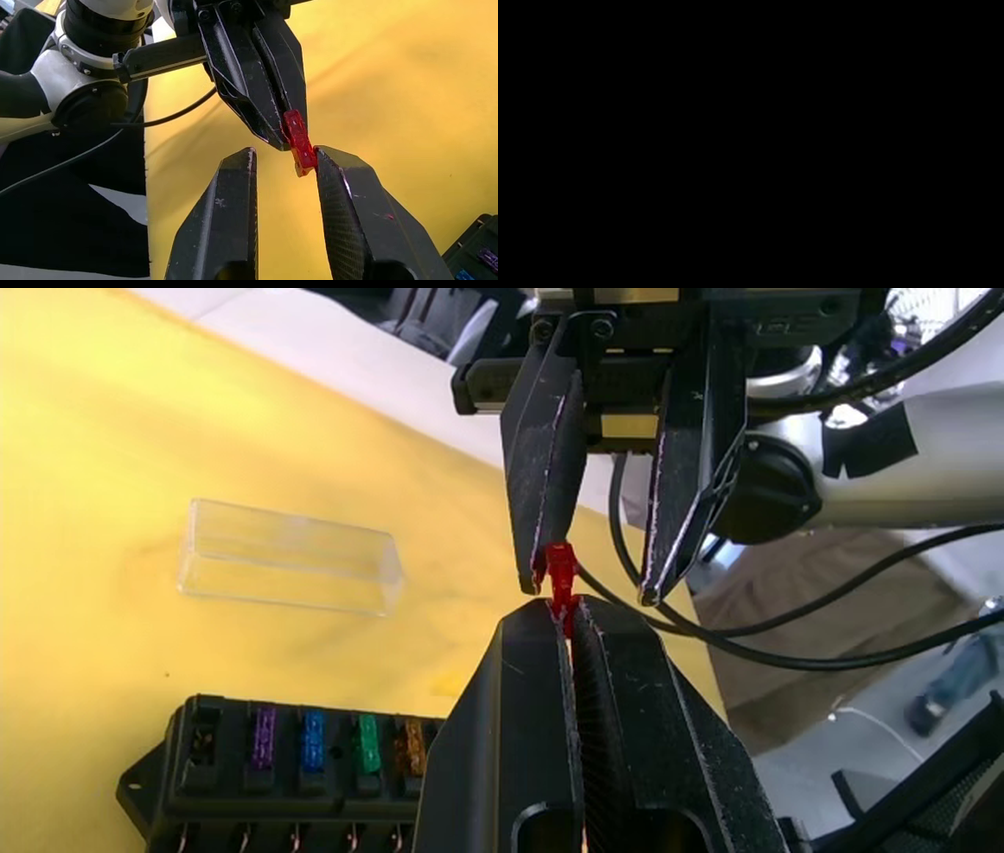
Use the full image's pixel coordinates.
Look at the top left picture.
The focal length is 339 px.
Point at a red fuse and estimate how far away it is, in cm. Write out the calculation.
Location: (299, 143)
Opposite edges: (290, 109), (309, 172)
Span in pixels = sqrt((309 - 290)^2 + (172 - 109)^2) = 66 px
Physical span ≈ 2.0 cm
Distance from the camera = focal length * physical span / span in pixels = 339 * 2.0 / 66 = 10.3 cm
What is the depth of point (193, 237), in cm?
6.4
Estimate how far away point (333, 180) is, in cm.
8.0
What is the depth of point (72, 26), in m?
0.246
